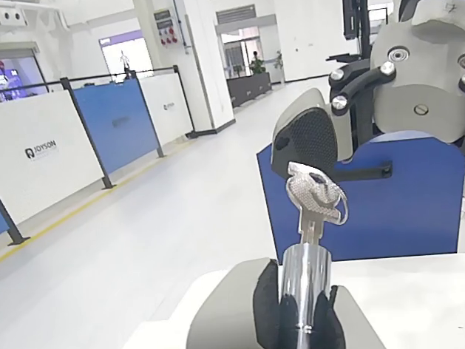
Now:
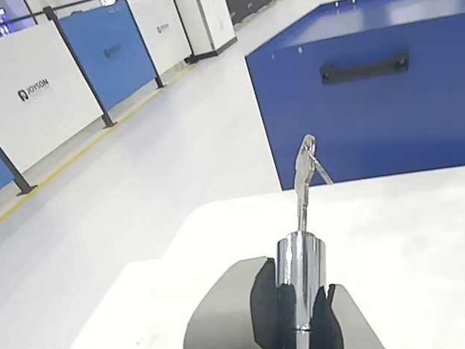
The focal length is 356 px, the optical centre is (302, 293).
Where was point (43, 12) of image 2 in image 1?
[59, 82]
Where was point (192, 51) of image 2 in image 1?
[193, 128]
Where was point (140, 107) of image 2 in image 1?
[139, 173]
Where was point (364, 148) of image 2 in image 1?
[352, 234]
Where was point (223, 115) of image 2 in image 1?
[219, 187]
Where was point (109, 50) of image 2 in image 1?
[116, 121]
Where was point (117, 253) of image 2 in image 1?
[105, 309]
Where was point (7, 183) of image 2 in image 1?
out of view
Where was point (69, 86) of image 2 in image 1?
[75, 149]
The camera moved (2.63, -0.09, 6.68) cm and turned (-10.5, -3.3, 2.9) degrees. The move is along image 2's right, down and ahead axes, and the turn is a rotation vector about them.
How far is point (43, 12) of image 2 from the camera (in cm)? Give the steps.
Match in image 1: (59, 82)
Lens distortion: too large to triangulate
Depth by eye: about 318.0 cm
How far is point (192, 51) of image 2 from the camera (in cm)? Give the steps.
Match in image 1: (193, 128)
Lens distortion: too large to triangulate
Depth by eye: about 550.0 cm
